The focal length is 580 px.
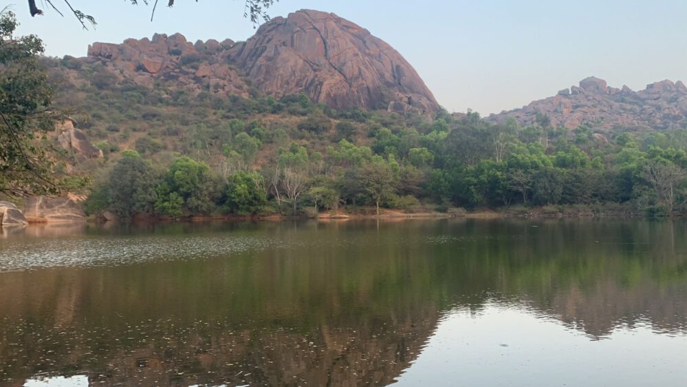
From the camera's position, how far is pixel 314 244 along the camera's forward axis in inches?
1275

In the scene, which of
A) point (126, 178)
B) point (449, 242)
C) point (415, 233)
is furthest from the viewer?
point (126, 178)

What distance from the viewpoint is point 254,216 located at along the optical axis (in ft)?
205

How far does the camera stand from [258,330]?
1259cm

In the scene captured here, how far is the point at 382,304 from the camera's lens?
15.3 meters

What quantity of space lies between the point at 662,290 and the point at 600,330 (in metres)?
5.37

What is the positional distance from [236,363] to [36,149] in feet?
21.5

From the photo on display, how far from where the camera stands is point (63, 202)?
6063 cm

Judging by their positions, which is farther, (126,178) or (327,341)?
(126,178)

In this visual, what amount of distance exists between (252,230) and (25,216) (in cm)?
2786

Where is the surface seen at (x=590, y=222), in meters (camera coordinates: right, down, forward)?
(21.33, 2.47, 49.73)

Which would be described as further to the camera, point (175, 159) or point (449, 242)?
point (175, 159)

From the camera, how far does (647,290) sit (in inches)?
656

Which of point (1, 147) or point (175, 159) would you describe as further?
point (175, 159)

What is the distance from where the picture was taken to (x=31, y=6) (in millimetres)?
5800

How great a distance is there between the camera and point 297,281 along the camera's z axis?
19.4m

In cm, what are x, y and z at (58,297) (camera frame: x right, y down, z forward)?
(-828, 301, 1683)

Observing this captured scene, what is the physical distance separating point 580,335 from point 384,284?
24.4 ft

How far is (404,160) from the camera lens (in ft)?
256

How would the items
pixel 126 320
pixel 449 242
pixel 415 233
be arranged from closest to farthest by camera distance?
pixel 126 320
pixel 449 242
pixel 415 233

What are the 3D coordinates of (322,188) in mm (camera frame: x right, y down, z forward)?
(-2266, -549, 61356)

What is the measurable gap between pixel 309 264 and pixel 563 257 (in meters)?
10.7

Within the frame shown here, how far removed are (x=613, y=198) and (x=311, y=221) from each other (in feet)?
102
